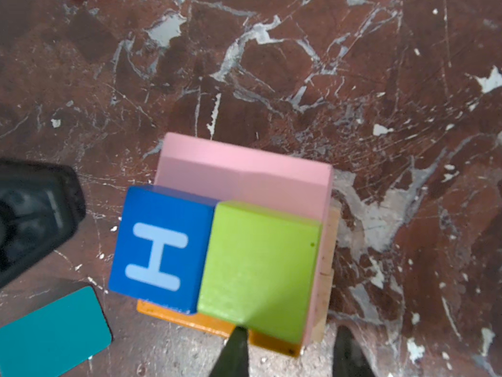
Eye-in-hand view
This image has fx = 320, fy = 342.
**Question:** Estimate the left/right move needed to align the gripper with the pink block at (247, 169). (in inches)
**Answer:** Left by 0.5 in

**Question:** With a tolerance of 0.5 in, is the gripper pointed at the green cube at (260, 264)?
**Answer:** No

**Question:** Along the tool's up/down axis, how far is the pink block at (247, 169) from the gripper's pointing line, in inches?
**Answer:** Up by 1.4 in

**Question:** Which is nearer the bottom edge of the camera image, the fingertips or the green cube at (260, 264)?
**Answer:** The fingertips

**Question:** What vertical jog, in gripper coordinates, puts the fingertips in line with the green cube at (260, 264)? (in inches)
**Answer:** Up by 0.9 in

